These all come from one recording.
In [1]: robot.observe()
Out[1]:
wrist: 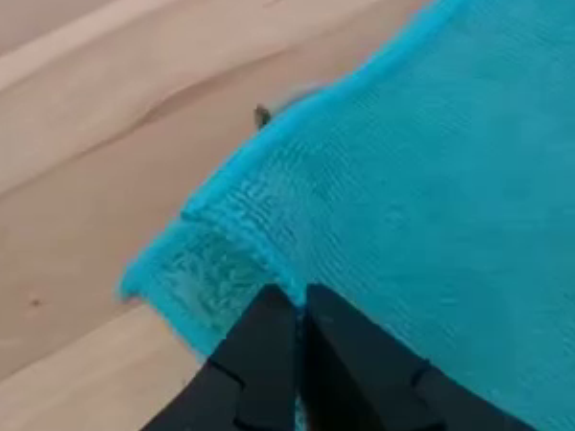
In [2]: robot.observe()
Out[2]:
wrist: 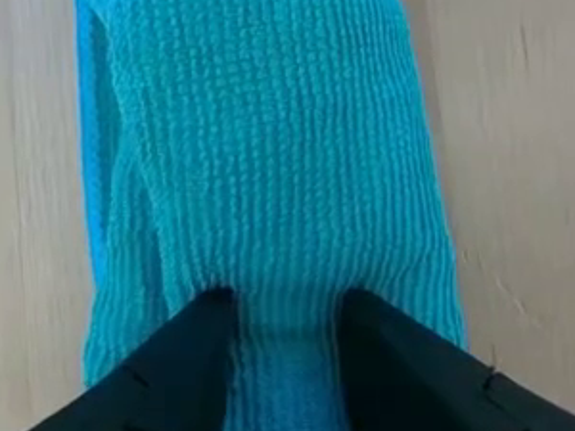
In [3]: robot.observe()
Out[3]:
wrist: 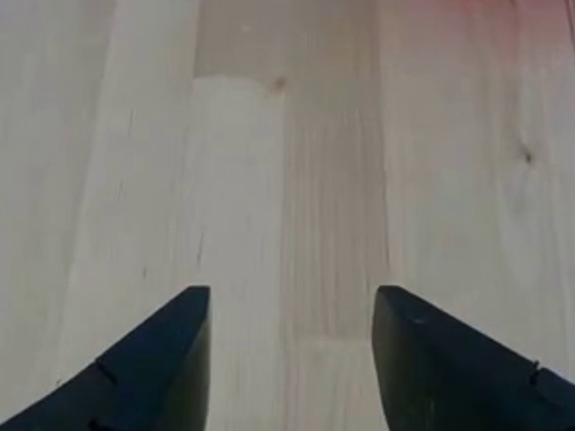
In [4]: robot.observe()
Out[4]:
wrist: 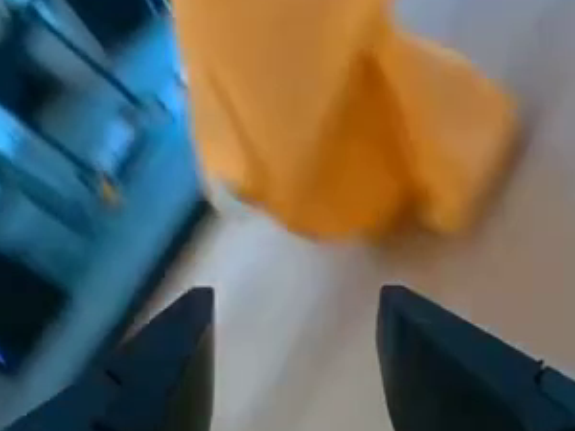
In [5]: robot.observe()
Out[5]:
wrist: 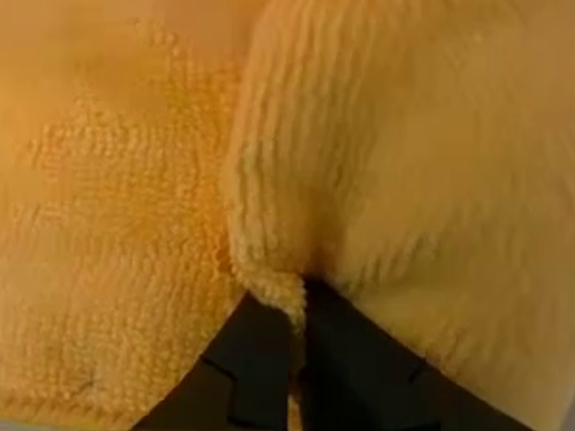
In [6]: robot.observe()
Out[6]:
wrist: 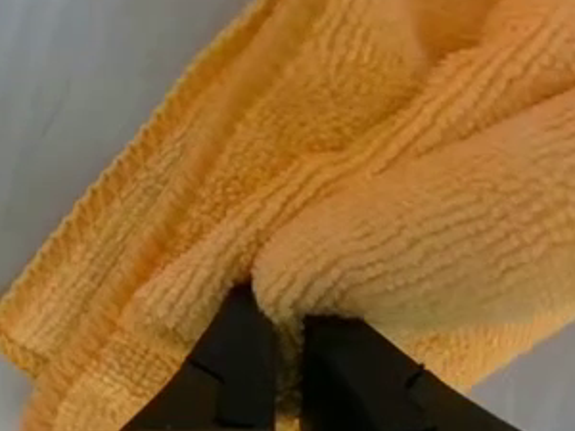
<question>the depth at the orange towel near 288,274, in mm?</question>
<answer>97 mm</answer>
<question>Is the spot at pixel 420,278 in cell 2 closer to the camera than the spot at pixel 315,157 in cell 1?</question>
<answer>yes</answer>
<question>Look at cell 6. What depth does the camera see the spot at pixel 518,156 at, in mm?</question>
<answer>101 mm</answer>
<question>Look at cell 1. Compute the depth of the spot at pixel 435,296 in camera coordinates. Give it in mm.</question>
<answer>152 mm</answer>
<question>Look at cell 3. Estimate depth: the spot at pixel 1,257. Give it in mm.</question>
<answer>276 mm</answer>
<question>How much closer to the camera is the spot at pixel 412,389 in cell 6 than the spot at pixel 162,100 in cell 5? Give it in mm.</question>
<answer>41 mm</answer>
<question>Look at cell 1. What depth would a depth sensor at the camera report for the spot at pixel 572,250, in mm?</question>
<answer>157 mm</answer>
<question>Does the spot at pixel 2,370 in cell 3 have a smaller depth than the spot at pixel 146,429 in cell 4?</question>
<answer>no</answer>
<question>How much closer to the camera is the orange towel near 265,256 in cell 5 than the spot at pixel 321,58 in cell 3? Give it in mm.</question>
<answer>217 mm</answer>
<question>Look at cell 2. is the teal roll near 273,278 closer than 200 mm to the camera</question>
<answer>yes</answer>
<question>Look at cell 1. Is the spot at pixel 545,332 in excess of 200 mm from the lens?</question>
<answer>no</answer>
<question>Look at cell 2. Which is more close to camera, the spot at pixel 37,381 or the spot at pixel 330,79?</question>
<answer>the spot at pixel 330,79</answer>
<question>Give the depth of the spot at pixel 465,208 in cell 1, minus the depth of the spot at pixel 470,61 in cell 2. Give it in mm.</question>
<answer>35 mm</answer>
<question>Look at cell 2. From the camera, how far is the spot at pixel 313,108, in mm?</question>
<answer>108 mm</answer>
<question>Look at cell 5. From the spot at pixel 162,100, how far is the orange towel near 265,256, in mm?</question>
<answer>34 mm</answer>
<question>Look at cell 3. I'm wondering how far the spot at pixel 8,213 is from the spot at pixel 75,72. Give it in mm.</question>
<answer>85 mm</answer>
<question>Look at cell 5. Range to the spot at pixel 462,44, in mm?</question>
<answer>100 mm</answer>
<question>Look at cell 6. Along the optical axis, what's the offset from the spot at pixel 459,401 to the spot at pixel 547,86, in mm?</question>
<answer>41 mm</answer>
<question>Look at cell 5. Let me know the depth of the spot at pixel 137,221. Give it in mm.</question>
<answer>110 mm</answer>
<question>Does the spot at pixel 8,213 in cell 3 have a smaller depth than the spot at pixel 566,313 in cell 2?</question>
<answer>no</answer>
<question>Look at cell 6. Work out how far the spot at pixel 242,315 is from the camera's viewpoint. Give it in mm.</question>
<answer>91 mm</answer>
